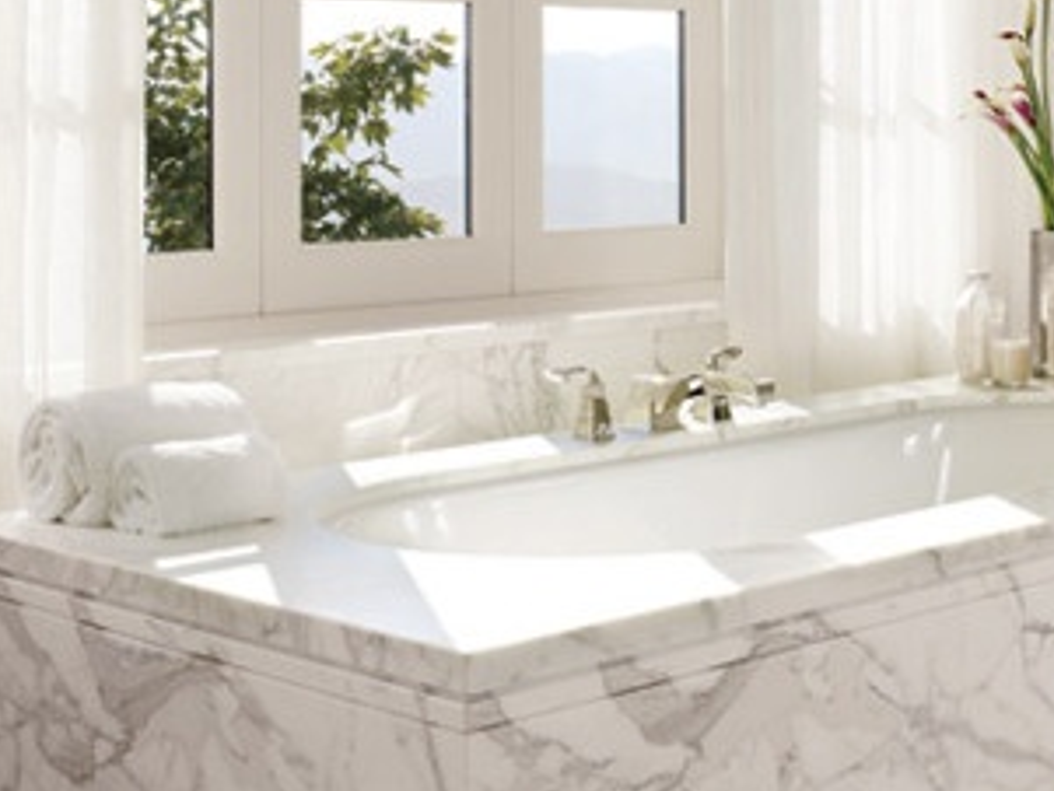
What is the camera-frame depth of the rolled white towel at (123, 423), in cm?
260.0
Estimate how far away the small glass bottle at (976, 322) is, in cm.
385.9
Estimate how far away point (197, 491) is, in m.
2.56
